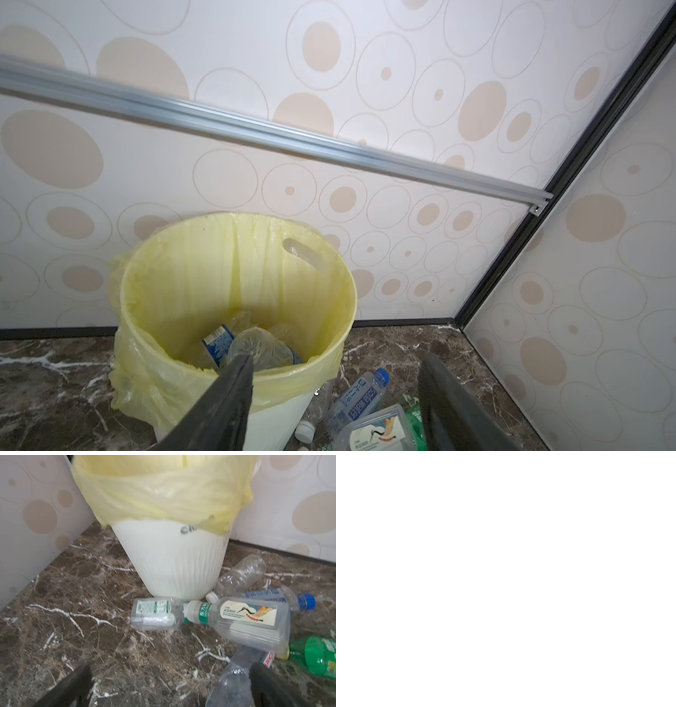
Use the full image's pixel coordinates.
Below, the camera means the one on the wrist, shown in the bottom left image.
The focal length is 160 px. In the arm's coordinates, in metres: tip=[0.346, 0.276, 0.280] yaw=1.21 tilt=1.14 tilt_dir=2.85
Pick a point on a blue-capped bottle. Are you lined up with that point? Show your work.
Blue-capped bottle: pixel (291, 598)
Going straight down, the gripper lands at: (191, 702)
Offset right in the image ≈ 0.212 m
Offset up in the image ≈ 0.149 m
Image right, in the arm's axes = (cos(yaw), sin(yaw)) = (cos(1.21), sin(1.21)) = (0.353, 0.936)
Image up, in the arm's axes = (-sin(yaw), cos(yaw)) = (-0.936, 0.353)
Move = offset right · image right + offset up · image up = 0.212 · (0.353, 0.936) + 0.149 · (-0.936, 0.353) = (-0.065, 0.251) m
New position = tip + move = (0.346, 0.276) + (-0.065, 0.251) = (0.281, 0.527) m
Distance to move = √((-0.065)² + 0.251²) = 0.259 m
Lined up (within 0.02 m)? 0.259 ≥ 0.02, so no
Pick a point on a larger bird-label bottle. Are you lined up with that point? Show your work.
Larger bird-label bottle: pixel (240, 621)
Going straight down, the gripper lands at: (191, 702)
Offset right in the image ≈ 0.087 m
Offset up in the image ≈ 0.085 m
Image right, in the arm's axes = (cos(yaw), sin(yaw)) = (cos(1.21), sin(1.21)) = (0.353, 0.936)
Image up, in the arm's axes = (-sin(yaw), cos(yaw)) = (-0.936, 0.353)
Move = offset right · image right + offset up · image up = 0.087 · (0.353, 0.936) + 0.085 · (-0.936, 0.353) = (-0.049, 0.111) m
New position = tip + move = (0.346, 0.276) + (-0.049, 0.111) = (0.297, 0.387) m
Distance to move = √((-0.049)² + 0.111²) = 0.121 m
Lined up (within 0.02 m)? 0.121 ≥ 0.02, so no
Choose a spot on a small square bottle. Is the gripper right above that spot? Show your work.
Small square bottle: pixel (155, 613)
Going straight down, the gripper lands at: (191, 702)
Offset right in the image ≈ -0.061 m
Offset up in the image ≈ 0.140 m
Image right, in the arm's axes = (cos(yaw), sin(yaw)) = (cos(1.21), sin(1.21)) = (0.353, 0.936)
Image up, in the arm's axes = (-sin(yaw), cos(yaw)) = (-0.936, 0.353)
Move = offset right · image right + offset up · image up = -0.061 · (0.353, 0.936) + 0.140 · (-0.936, 0.353) = (-0.153, -0.008) m
New position = tip + move = (0.346, 0.276) + (-0.153, -0.008) = (0.193, 0.268) m
Distance to move = √((-0.153)² + (-0.008)²) = 0.153 m
Lined up (within 0.02 m)? 0.153 ≥ 0.02, so no
